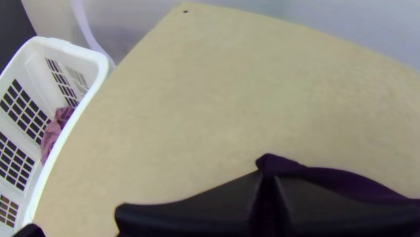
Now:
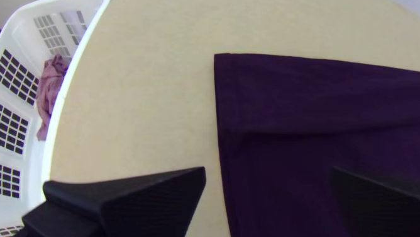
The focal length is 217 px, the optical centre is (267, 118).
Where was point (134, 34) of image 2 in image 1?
[110, 178]
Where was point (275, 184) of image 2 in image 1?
out of view
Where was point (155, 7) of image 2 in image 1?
[151, 128]
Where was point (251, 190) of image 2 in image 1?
out of view
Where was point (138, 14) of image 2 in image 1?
[124, 135]
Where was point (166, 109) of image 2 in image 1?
out of view
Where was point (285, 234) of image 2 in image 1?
out of view
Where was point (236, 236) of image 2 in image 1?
out of view
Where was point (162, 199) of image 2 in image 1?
on the gripper
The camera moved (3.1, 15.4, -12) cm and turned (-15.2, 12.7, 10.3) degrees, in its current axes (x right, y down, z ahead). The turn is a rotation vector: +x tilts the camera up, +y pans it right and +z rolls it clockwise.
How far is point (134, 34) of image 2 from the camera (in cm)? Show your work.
Same point in image 1: (110, 178)
Lens distortion: too large to triangulate
Depth ≈ 24.2 cm
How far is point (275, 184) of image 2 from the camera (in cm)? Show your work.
Same point in image 1: out of view, so can't triangulate
Depth ≈ 22.2 cm
